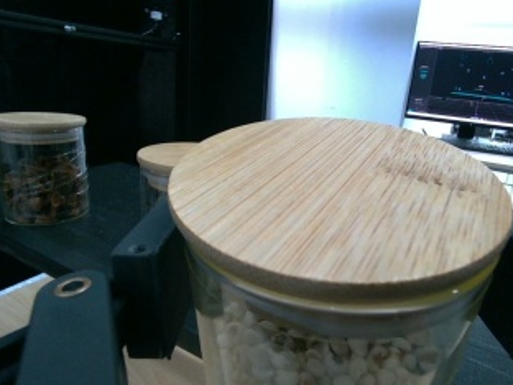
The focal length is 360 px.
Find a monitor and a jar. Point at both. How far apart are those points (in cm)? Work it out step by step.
Monitor: at (482, 84), depth ≈ 162.7 cm
Jar: at (344, 218), depth ≈ 6.4 cm
Offset in the image plane ≈ 98.0 cm
Depth offset = 162.7 - 6.4 = 156.3 cm
Straight-line distance = √(offset in the image plane² + depth offset²) = √(98.0² + 156.3²) = 184.5 cm
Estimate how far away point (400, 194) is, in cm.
7.2
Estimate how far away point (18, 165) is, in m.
0.281
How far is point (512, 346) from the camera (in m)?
0.074
